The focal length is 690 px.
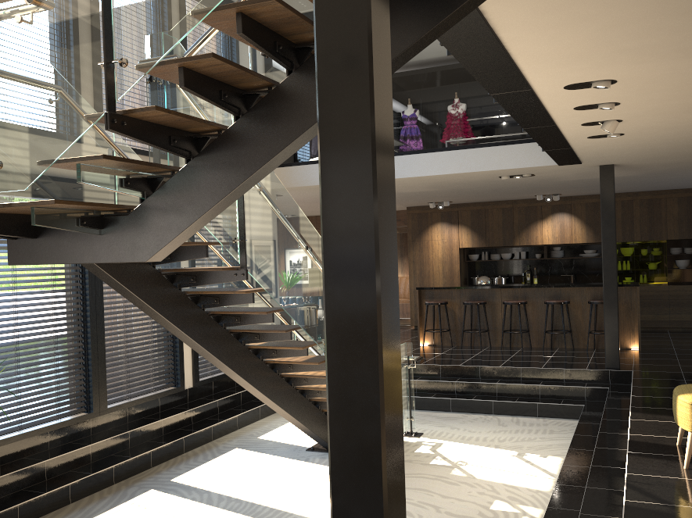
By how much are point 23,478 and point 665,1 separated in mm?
5964

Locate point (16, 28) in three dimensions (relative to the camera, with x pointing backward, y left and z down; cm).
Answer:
(-310, 149, -104)

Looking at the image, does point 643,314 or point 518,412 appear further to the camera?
point 643,314

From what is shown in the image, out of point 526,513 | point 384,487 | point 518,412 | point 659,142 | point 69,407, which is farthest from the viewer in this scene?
point 518,412

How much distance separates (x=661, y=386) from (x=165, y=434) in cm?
565

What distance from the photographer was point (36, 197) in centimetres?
457

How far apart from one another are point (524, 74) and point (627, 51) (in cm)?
64

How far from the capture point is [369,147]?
6.43 feet

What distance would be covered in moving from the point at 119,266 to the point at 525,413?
6.20 meters

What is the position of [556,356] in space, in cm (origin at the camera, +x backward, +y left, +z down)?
(-1045, -315, 147)

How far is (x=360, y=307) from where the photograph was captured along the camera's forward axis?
6.48 feet

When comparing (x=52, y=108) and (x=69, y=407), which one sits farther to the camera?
(x=69, y=407)

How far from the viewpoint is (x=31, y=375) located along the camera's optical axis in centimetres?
650

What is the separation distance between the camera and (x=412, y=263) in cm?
1538

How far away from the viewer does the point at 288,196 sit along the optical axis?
560 centimetres

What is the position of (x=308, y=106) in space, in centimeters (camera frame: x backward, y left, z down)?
(-309, 17, -68)

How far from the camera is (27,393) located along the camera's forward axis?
6.46 m

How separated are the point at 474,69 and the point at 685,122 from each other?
3.14 meters

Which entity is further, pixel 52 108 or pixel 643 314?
pixel 643 314

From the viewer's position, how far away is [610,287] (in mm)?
9232

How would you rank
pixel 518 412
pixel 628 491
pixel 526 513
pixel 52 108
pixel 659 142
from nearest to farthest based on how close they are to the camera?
1. pixel 52 108
2. pixel 628 491
3. pixel 526 513
4. pixel 659 142
5. pixel 518 412

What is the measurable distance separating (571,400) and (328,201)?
25.8 feet

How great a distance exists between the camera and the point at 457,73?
110 feet
